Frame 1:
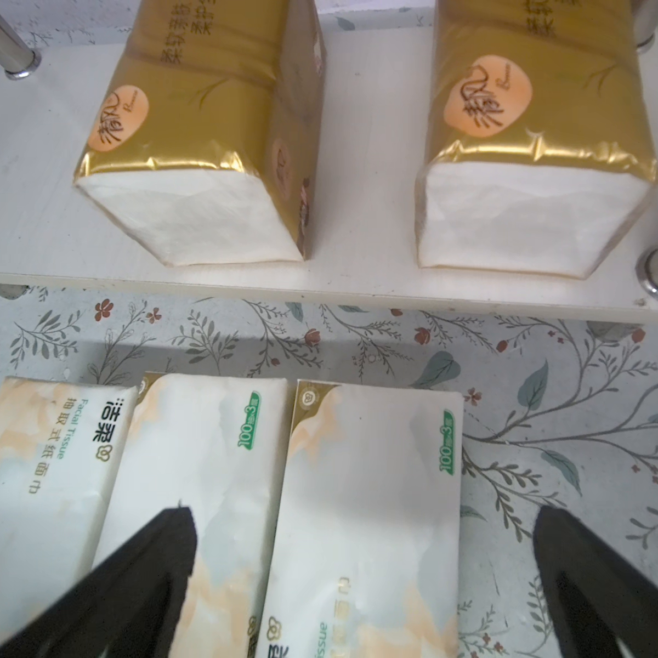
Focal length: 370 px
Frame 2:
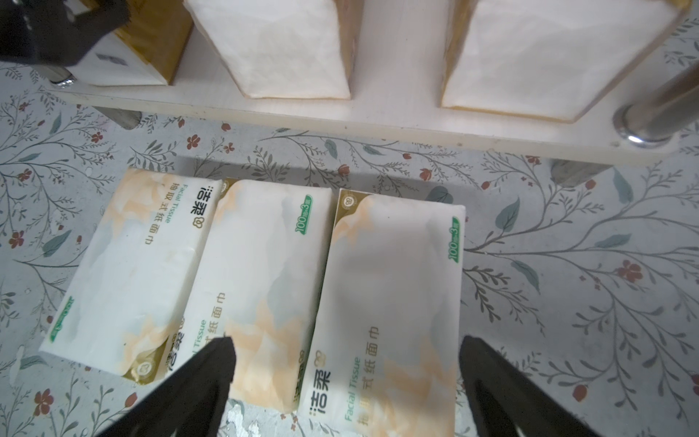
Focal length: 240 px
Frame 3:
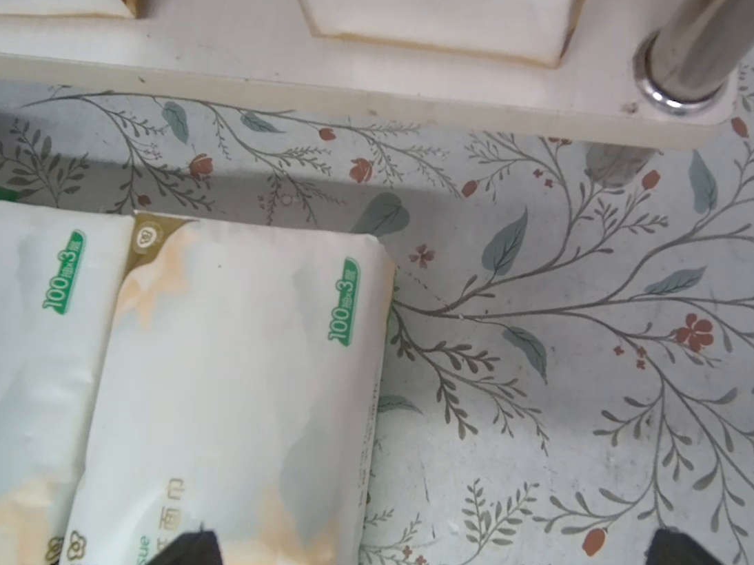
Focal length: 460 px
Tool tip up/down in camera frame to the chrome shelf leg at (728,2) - Up
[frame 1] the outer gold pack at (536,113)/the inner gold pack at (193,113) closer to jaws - The outer gold pack
